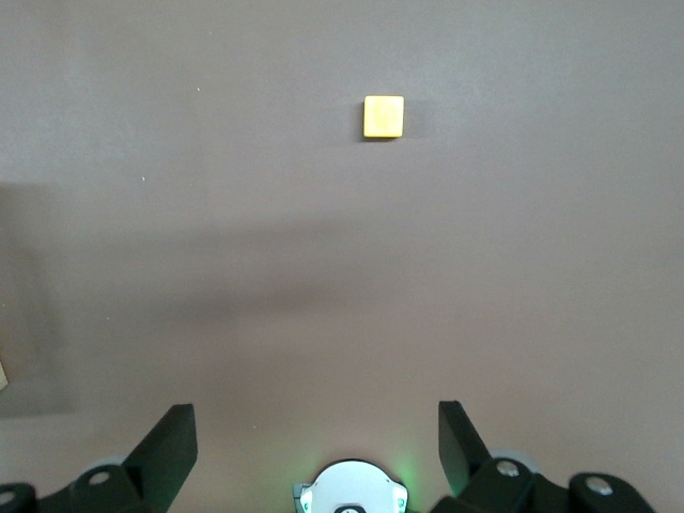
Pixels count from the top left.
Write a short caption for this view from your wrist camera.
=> A yellow cube rests on a bare grey surface ahead of an open black gripper.
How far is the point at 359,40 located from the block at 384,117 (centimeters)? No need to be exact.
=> Approx. 12cm
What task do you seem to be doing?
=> Possibly reaching for a yellow cube
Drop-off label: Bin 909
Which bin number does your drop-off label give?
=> The drop-off label gives bin 909.
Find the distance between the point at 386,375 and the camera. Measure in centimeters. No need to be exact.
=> Approx. 67cm
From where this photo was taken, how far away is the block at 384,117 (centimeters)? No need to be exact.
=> Approx. 53cm
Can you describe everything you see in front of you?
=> A small yellow cube sits on a plain grey-brown surface, with a faint shadow around it. Two black gripper fingers reach in from the bottom corners, and between them is a rounded white part with a greenish glow. A pale corner of something else just shows at the left edge.
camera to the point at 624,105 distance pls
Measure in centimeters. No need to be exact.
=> Approx. 56cm
